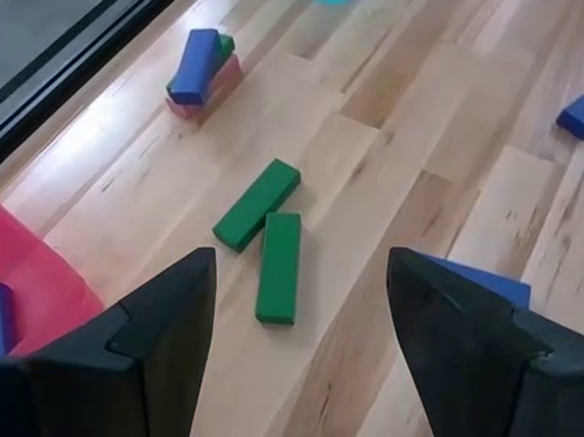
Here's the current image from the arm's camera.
- Estimate the width of the small blue block at (190, 85): is it below 17 mm?
- No
- Vertical direction only, in the image: which way is the green block at (270, 190) from the small blue block at (190, 85), up or down?
- Down
- Is it left or right that the small blue block at (190, 85) needs to move in order to be horizontally centred in the image?
- Right
